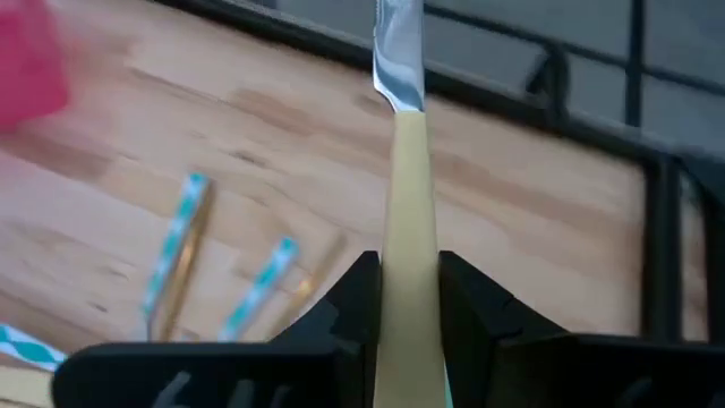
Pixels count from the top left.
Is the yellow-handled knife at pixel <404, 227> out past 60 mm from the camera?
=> Yes.
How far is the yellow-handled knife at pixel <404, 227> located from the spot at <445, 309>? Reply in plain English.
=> Approximately 28 mm.
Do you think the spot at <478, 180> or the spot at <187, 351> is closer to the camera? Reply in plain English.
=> The spot at <187, 351> is closer to the camera.
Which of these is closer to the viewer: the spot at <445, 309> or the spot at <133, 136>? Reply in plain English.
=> Closer: the spot at <445, 309>
